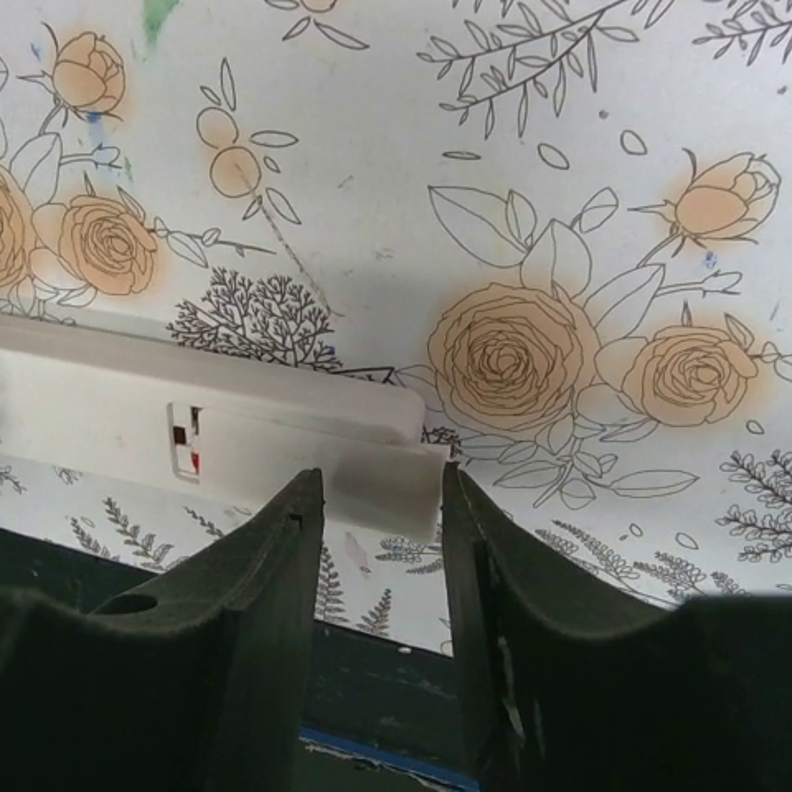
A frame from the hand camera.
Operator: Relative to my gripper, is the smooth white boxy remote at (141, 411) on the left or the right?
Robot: left
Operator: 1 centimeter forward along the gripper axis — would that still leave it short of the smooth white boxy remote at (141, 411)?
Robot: Yes
